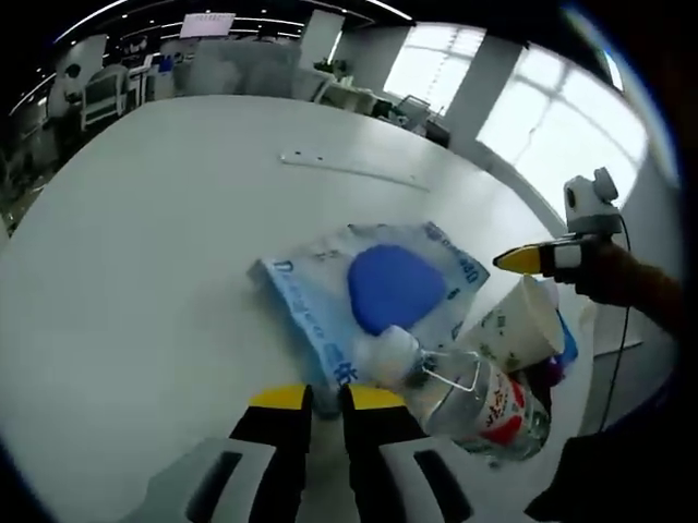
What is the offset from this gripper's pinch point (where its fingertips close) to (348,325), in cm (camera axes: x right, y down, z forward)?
(0.9, -1.9, 2.4)

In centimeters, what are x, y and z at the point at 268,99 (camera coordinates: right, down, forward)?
(-20.6, -52.0, 50.9)

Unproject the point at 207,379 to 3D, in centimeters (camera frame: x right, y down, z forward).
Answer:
(-7.9, 6.2, 11.3)

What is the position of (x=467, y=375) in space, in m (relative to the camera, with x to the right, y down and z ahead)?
(0.073, 0.056, 0.108)

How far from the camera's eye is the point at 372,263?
0.596ft

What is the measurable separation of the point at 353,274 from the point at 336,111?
588 mm

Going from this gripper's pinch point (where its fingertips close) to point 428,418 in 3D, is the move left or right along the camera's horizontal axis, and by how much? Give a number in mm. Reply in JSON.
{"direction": "right", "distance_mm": 55}

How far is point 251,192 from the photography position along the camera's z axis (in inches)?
8.73

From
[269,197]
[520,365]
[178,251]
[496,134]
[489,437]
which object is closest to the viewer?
[489,437]

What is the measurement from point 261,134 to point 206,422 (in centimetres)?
39.9

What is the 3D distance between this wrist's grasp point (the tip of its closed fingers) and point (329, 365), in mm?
3

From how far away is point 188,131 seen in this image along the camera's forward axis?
0.296 metres

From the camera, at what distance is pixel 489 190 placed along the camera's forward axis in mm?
488

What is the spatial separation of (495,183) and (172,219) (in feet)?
2.688

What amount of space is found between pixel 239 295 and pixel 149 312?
2.83 inches

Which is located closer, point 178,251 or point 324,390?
point 324,390

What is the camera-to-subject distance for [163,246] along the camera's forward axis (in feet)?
0.509

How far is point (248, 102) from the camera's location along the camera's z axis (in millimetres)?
454

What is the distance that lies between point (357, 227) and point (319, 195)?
0.217 ft

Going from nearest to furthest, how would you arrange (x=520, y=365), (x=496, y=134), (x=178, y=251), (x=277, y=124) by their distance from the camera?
(x=520, y=365) → (x=178, y=251) → (x=277, y=124) → (x=496, y=134)

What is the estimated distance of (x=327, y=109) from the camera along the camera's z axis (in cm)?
53.3

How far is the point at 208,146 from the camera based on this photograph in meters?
0.269

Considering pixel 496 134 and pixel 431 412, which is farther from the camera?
pixel 496 134

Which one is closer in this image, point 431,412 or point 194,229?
point 431,412

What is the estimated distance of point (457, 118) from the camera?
79.32 inches

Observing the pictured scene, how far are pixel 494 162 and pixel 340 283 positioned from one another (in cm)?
248.6

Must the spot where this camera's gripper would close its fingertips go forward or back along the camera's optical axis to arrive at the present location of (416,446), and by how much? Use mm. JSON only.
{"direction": "back", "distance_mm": 69}
